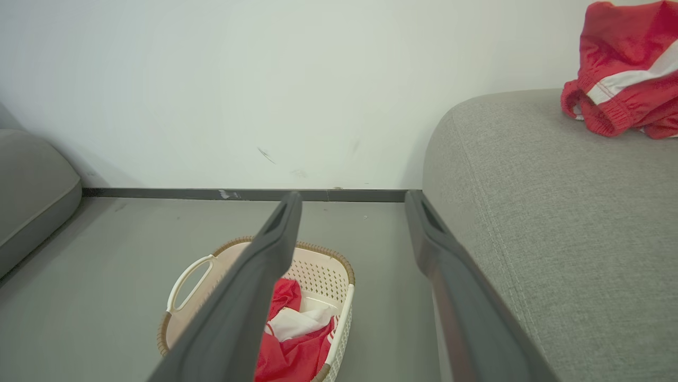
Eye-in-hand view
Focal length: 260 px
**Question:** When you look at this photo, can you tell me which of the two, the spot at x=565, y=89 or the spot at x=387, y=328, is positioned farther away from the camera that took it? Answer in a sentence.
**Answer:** Of the spot at x=565, y=89 and the spot at x=387, y=328, the one sitting further away is the spot at x=387, y=328.

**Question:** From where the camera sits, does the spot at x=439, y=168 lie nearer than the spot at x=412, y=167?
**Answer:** Yes

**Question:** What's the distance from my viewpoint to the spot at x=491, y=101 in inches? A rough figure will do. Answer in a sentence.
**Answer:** In this image, the depth of the spot at x=491, y=101 is roughly 16 inches.

